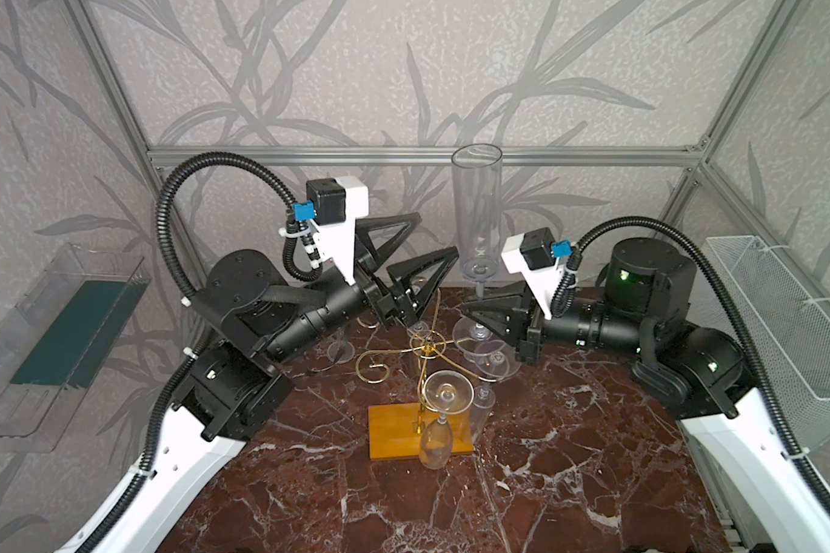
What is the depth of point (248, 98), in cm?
89.4
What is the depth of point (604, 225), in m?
0.445
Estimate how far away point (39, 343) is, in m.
0.697
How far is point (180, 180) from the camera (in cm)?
33.0
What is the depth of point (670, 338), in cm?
44.8
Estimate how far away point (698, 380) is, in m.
0.396
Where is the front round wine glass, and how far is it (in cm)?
(445, 392), 63.2 cm
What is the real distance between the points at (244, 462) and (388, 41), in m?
0.864
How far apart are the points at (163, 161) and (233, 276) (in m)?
0.761
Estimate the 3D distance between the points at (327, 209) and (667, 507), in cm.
88.2
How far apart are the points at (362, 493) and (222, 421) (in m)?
0.556
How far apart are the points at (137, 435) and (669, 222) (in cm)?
132.4
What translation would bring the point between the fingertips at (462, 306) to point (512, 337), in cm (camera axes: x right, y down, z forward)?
5.4, 3.6, -2.9
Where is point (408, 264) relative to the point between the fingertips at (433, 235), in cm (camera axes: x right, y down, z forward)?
-2.7, 3.8, -5.6
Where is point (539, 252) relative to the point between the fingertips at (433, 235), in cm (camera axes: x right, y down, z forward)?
9.9, 2.4, -3.5
